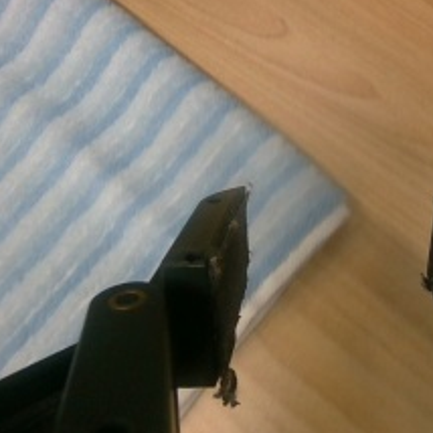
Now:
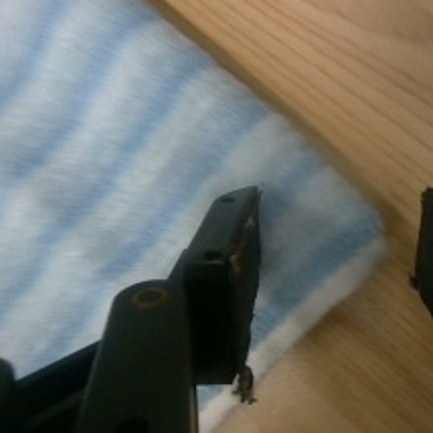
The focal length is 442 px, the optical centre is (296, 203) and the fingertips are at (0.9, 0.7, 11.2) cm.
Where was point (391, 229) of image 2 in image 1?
[355, 210]
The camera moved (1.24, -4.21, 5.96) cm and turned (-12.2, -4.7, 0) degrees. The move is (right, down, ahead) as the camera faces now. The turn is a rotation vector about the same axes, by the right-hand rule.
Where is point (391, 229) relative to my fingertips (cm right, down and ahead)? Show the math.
Same point in image 1: (355, 210)
Lens distortion: small
Corrected for the turn = (355, 210) rotated by (12.2, 4.7, 0) degrees = (394, 114)
Parallax in y = 114 - 229 = -115 px
Pixels from centre = 114 - 203 = -89 px
Depth = (focal length × move down - pixels from centre × move ahead) / parallax = (442 × (-4.21) - (-89) × 5.96) / (-115) = (-1860.82 - (-530.44)) / (-115) = -1330.38 / (-115) = 11.6 cm
Right of the camera = (x - centre x) × depth / focal length = (391 - 296) × 11.6 / 442 = 2.5 cm
Down from the camera = (y - centre y) × depth / focal length = (229 - 203) × 11.6 / 442 = 0.7 cm
Offset = (right, down, depth) - fingertips = (2.5, 0.7, 11.6) - (0.9, 0.7, 11.2) = (1.6, 0.0, 0.4) cm
Between the fingers? yes
